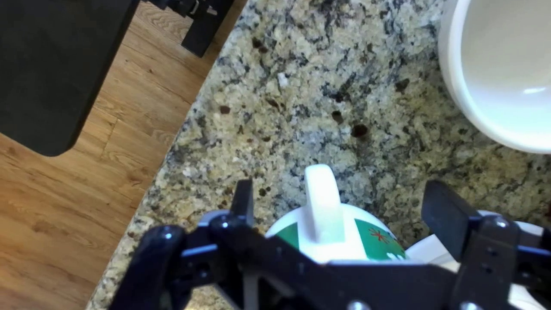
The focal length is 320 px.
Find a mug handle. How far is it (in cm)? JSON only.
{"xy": [324, 209], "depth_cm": 18.0}
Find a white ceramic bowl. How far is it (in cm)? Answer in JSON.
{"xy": [494, 39], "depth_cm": 20.5}
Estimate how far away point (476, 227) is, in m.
0.118
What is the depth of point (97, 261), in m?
1.367
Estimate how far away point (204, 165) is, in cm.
25.3
